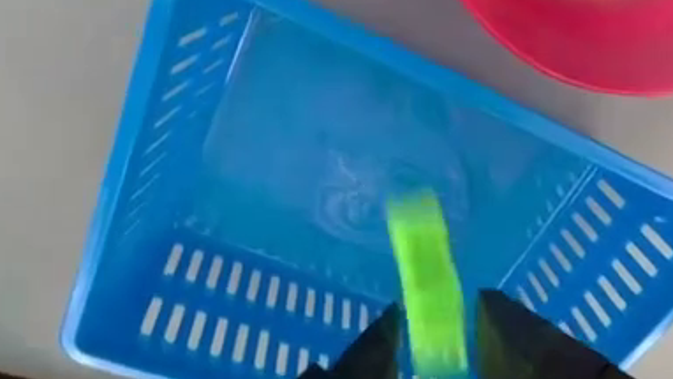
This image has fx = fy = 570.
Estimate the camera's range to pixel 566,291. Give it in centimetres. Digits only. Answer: 18.8
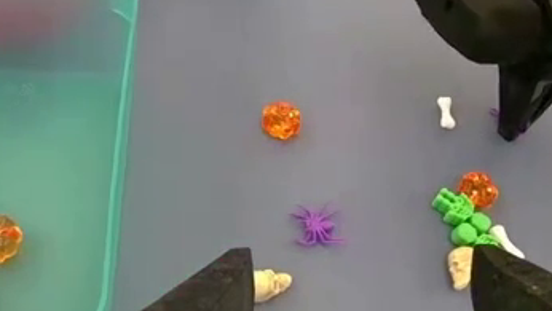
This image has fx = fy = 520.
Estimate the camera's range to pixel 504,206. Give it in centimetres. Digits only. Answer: 31.0
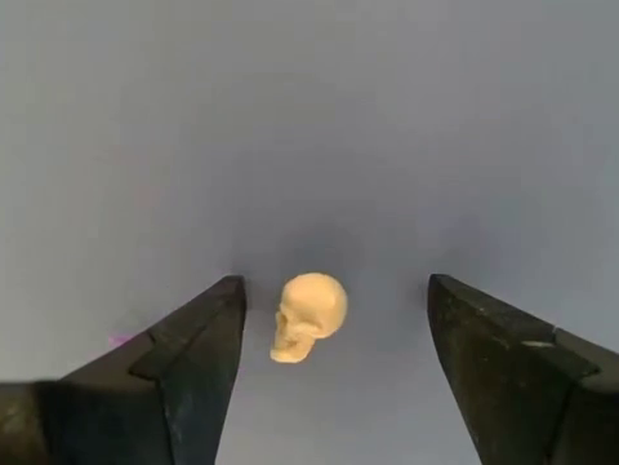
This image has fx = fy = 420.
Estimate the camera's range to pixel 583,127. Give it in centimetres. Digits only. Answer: 10.3
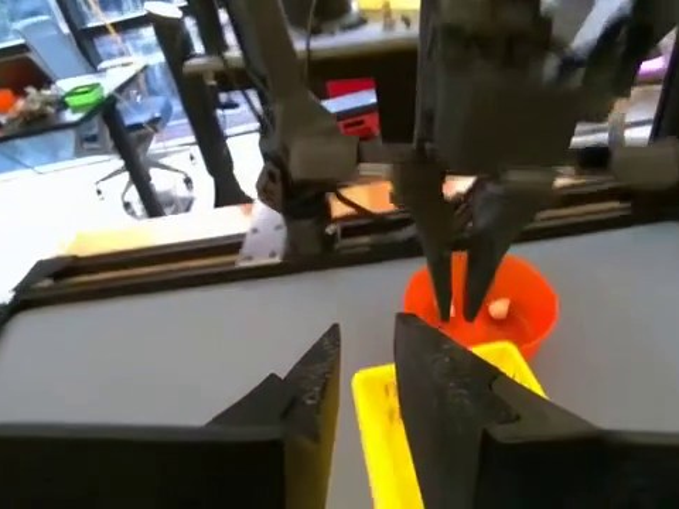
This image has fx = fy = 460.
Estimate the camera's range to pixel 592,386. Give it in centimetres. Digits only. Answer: 34.5
